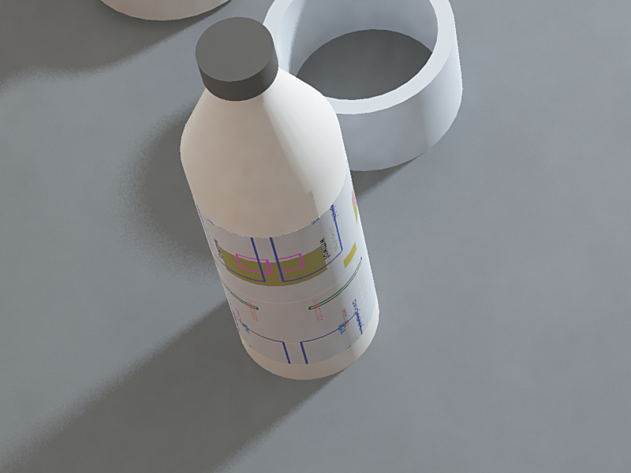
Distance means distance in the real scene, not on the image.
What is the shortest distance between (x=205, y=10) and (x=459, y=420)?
10.37 inches

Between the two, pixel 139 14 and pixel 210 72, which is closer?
pixel 210 72

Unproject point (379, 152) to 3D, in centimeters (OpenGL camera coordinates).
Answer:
(3.0, 4.0, -100.9)

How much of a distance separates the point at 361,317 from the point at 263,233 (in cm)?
10.5

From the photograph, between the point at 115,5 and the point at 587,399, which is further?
the point at 115,5

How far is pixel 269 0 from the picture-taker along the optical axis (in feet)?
3.554

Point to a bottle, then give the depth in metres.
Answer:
(278, 207), 0.845 metres

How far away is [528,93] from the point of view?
1.033 m

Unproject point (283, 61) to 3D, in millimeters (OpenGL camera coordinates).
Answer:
(-15, 84, -1028)

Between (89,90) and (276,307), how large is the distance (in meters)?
0.211

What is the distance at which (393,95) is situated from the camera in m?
0.984

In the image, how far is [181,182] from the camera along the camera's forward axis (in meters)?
1.033

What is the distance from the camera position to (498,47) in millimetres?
1049

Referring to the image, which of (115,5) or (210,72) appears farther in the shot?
(115,5)

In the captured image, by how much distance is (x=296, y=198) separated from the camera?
0.845 metres

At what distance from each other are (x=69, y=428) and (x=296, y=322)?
12.5 centimetres

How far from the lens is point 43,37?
1.090 metres

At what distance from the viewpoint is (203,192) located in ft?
2.795
